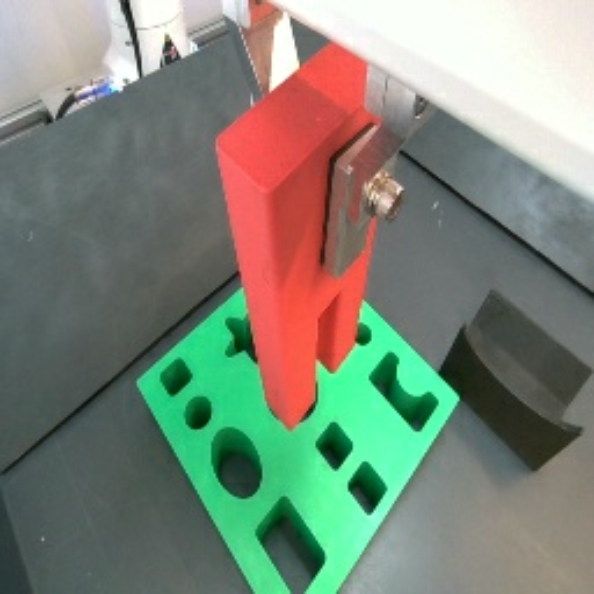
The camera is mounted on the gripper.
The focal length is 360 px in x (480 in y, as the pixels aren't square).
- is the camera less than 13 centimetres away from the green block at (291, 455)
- no
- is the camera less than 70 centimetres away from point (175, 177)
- yes
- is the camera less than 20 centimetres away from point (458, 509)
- no
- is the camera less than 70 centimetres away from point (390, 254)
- yes
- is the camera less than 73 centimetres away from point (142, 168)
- yes
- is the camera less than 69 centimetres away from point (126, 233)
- yes
